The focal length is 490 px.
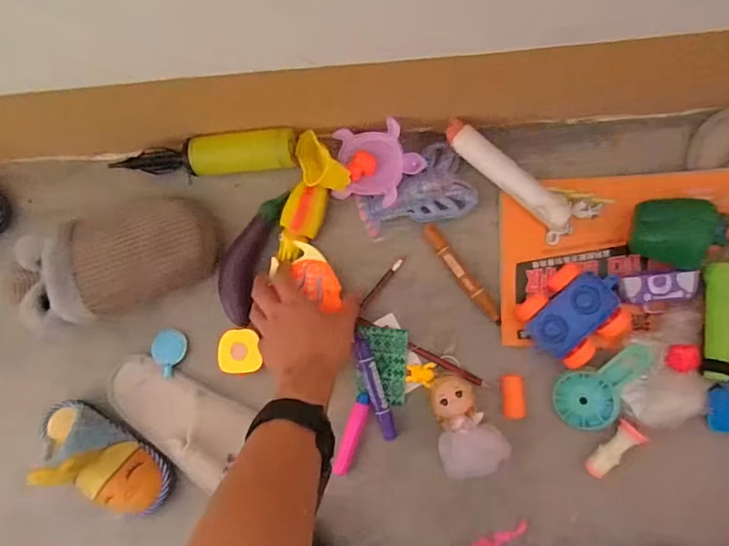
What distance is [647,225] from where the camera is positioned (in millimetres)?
473

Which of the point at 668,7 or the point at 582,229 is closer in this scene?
the point at 582,229

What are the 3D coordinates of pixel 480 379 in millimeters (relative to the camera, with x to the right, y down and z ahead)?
(123, 113, 520)

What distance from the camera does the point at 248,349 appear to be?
54.7 centimetres

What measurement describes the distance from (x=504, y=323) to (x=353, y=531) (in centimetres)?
28.0

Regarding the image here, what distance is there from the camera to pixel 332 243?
56.3 cm

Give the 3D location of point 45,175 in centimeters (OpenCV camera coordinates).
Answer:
(-42.3, -12.9, 65.0)

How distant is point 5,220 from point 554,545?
0.759 metres

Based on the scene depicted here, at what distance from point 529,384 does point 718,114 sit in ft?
1.094

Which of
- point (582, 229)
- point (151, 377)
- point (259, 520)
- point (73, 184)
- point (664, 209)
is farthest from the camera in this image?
point (73, 184)

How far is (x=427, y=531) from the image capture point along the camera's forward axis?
0.532 metres

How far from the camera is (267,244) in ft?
1.877

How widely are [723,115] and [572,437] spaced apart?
0.362m

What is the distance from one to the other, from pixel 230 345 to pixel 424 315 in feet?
0.716

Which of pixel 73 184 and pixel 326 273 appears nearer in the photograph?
pixel 326 273

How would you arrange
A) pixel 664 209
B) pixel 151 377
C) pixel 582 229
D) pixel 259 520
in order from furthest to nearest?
pixel 151 377
pixel 582 229
pixel 664 209
pixel 259 520

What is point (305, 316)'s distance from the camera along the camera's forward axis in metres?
0.466

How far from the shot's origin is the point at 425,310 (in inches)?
21.52

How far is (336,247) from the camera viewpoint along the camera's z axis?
563mm

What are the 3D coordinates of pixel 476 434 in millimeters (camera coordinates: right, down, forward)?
(111, 160, 485)

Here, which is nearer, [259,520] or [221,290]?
[259,520]

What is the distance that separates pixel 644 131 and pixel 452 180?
205 millimetres

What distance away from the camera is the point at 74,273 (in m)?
0.519
